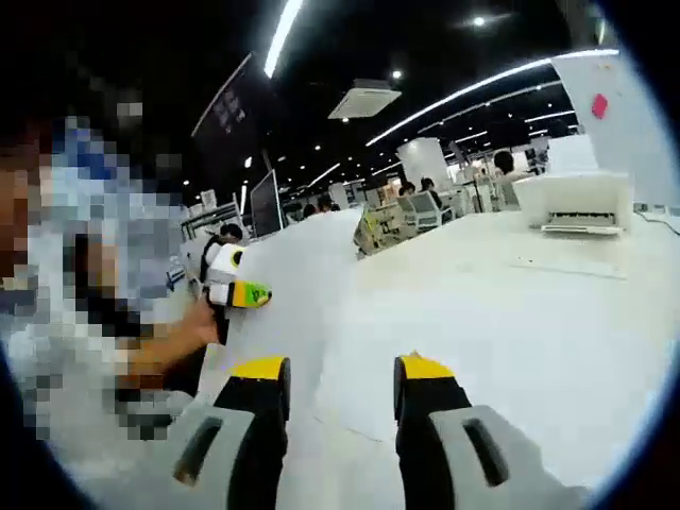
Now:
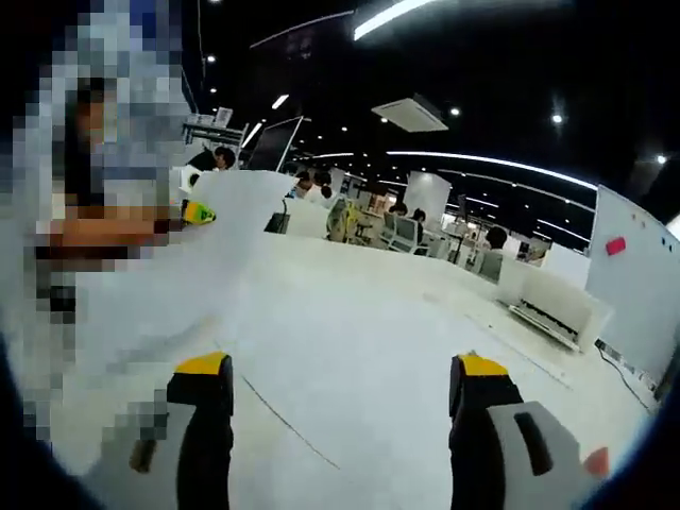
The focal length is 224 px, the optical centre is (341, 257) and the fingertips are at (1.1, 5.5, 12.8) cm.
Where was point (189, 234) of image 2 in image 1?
[249, 321]
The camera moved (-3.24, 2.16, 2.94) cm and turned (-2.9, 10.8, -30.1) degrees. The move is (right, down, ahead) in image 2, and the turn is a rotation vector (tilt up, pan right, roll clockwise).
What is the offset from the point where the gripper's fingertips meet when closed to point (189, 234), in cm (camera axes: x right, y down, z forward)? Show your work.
Match in image 1: (249, 321)
Lens distortion: too large to triangulate
Depth by eye ~ 23.9 cm
Right of the camera ~ -19.6 cm
Down from the camera ~ -3.1 cm
Offset = (right, down, depth) - fingertips = (-19.6, -3.1, 23.9) - (1.1, 5.5, 12.8) = (-20.7, -8.6, 11.1) cm
Between the fingers? no
